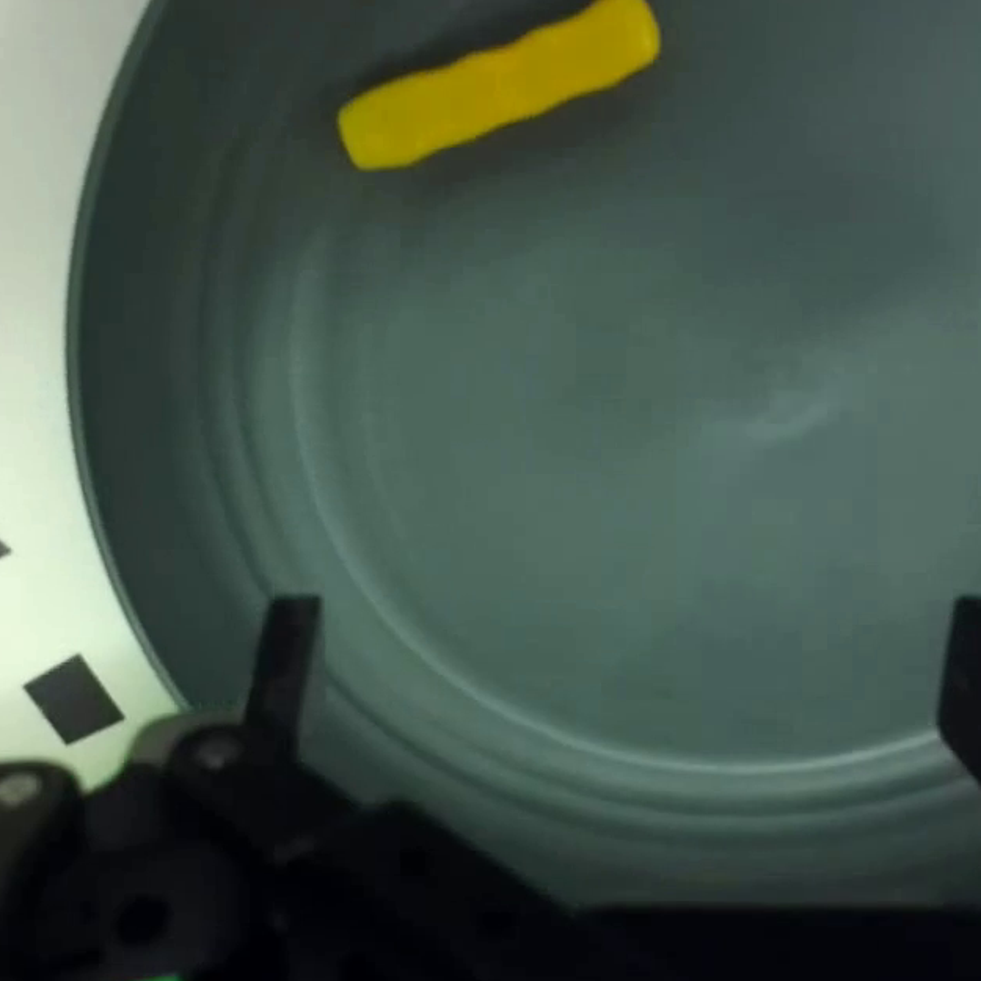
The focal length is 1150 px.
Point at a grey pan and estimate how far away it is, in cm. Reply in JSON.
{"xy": [807, 313], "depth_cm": 21.5}
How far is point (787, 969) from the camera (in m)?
0.088
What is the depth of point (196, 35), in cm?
17.3
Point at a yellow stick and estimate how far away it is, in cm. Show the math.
Pixel: (501, 79)
Edges: (344, 145), (656, 21)
Size in pixels = √((656 − 344)² + (145 − 21)²) = 336 px
Actual size ≈ 5.4 cm
Depth = focal length × actual size ÷ size in pixels = 1150 × 5.4 ÷ 336 = 18.5 cm
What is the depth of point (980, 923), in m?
0.094
